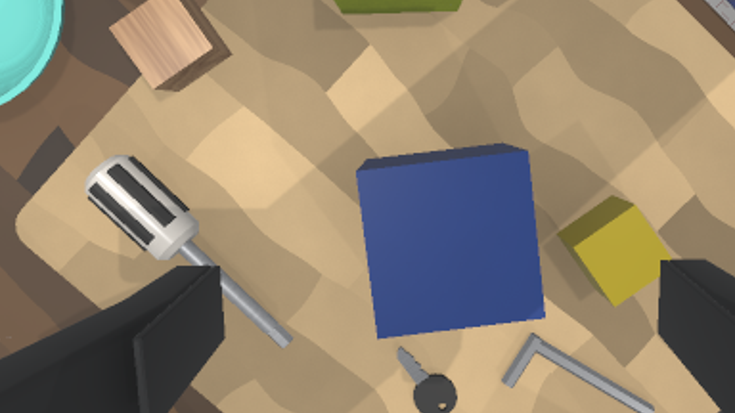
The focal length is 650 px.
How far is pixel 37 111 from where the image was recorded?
310mm

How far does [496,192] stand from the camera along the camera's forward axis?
0.237m

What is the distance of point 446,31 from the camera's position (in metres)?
0.291

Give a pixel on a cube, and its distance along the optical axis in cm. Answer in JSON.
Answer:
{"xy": [450, 239], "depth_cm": 24.0}

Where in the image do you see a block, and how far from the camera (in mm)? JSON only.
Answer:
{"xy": [615, 249], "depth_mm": 269}

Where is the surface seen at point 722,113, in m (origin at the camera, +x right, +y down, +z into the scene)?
(0.167, -0.043, 0.288)

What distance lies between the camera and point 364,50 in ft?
0.969

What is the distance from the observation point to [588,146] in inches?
11.60

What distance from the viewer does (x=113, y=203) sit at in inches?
11.29

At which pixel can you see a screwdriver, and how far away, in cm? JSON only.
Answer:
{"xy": [163, 228], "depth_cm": 28.8}

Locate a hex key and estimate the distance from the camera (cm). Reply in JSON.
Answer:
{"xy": [577, 369], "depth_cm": 30.4}

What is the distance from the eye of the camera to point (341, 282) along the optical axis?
0.312 metres

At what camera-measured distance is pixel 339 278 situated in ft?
1.021
